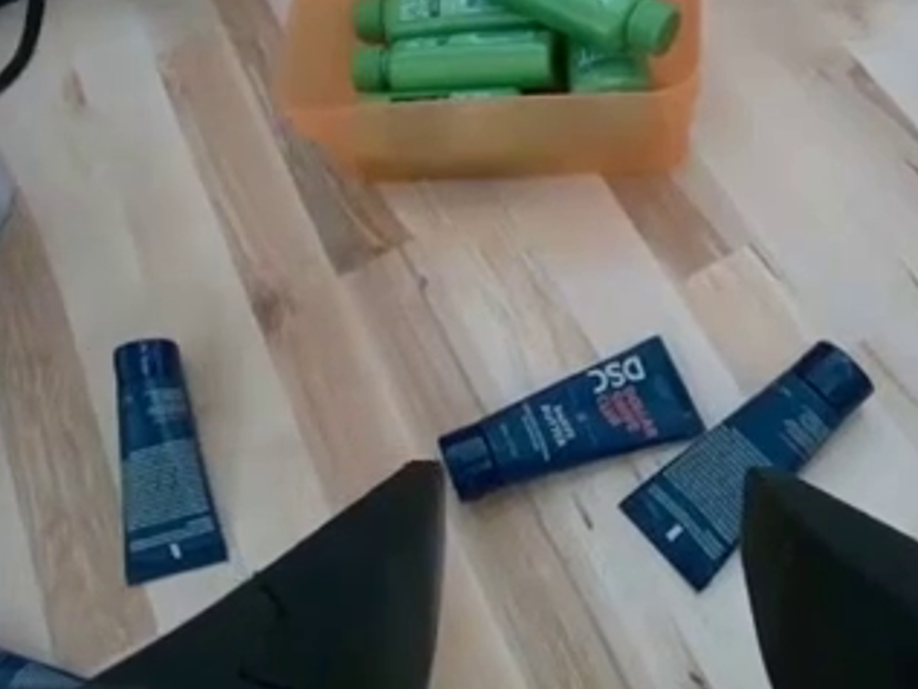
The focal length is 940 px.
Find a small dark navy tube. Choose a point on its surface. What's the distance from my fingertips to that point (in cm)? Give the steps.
Where the fingertips would meet: at (595, 502), depth ~ 10.9 cm
Small dark navy tube: at (777, 429), depth ~ 35.7 cm
Ahead = object depth - fingertip depth = 35.7 - 10.9 = 24.8 cm
Right of the fingertips ~ 9.3 cm
Down from the fingertips ~ 1.5 cm
Distance = sqrt(ahead**2 + right**2 + down**2) = sqrt(24.8**2 + 9.3**2 + 1.5**2) = 26.5 cm
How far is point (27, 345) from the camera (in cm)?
46.8
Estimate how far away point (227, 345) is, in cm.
44.6
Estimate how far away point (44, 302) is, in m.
0.48
